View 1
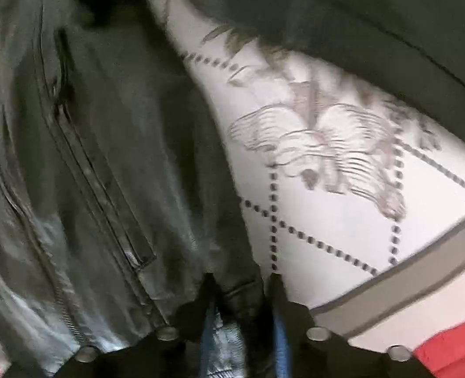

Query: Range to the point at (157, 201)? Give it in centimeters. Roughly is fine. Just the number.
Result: 13
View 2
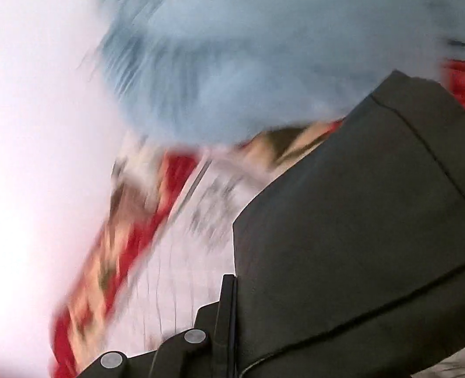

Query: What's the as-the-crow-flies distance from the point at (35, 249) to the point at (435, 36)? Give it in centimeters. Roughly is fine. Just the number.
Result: 112
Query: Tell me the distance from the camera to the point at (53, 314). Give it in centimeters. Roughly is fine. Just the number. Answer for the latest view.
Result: 84
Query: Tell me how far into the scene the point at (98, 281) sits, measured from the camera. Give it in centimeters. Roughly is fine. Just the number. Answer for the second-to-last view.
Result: 14
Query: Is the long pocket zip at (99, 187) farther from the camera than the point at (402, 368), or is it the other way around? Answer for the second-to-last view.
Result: long pocket zip at (99, 187)
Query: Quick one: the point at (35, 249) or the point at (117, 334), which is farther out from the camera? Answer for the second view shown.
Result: point at (35, 249)
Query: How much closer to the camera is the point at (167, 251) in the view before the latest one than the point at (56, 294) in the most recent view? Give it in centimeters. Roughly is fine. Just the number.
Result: 70
